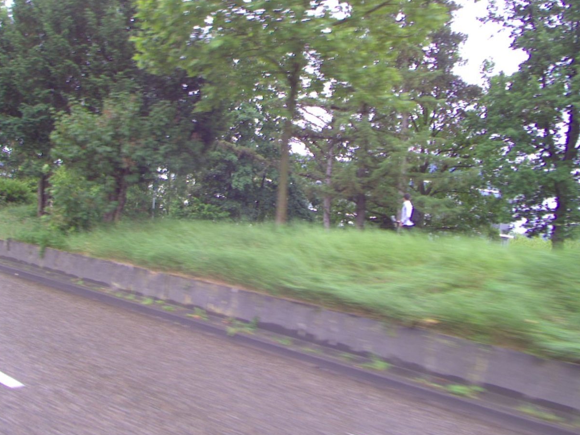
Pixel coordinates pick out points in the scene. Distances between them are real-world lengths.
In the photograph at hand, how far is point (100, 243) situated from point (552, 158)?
91.7ft

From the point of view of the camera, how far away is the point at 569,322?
5645mm

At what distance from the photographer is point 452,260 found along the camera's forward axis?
730 centimetres

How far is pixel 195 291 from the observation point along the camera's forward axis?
25.5 feet

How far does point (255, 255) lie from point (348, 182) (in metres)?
13.1

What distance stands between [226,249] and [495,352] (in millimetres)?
4420

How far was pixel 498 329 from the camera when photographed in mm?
5552

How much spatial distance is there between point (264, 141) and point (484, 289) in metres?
25.7

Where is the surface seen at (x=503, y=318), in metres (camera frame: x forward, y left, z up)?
(5.49, -2.35, -1.08)

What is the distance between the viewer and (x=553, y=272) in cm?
643

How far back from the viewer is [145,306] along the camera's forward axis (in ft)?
25.4

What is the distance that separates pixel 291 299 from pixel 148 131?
18.0 ft

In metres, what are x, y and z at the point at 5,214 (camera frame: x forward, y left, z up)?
(14.88, 9.46, 0.10)

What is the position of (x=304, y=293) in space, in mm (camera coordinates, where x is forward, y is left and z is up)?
(6804, -188, -1047)

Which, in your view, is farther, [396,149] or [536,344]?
[396,149]

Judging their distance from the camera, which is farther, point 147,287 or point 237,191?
point 237,191

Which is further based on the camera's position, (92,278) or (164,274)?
(92,278)

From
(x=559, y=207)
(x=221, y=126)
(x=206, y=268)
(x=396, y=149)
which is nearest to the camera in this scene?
(x=206, y=268)

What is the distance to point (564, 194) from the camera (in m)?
26.2

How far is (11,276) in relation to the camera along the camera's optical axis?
963 centimetres

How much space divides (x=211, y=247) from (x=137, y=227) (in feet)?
9.42

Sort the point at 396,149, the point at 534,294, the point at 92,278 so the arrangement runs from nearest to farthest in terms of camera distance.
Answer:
the point at 534,294 < the point at 92,278 < the point at 396,149

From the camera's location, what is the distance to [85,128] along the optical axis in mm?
11264
